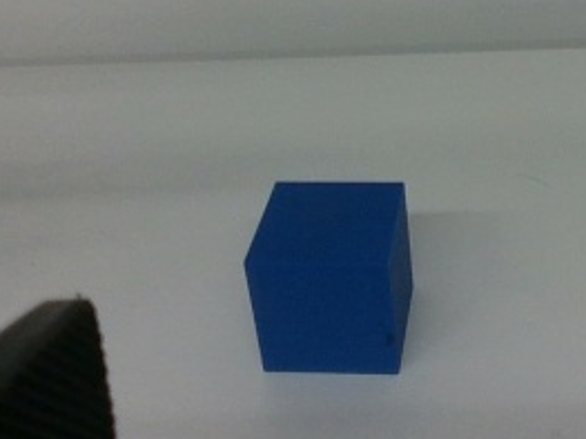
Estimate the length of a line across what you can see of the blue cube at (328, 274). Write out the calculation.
Real span ≈ 6.8 cm
Endpoints: (328, 183), (328, 373)
Apparent span = 373 - 183 = 190 px
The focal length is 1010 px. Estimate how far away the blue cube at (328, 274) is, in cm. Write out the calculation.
Depth = focal length * real span / apparent span = 1010 * 6.8 / 190 = 36.1 cm
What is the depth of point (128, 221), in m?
0.450
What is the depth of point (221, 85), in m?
0.568
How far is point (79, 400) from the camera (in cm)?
11.1
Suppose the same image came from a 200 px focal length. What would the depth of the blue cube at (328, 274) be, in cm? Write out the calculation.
Depth = focal length * real span / apparent span = 200 * 6.8 / 190 = 7.2 cm
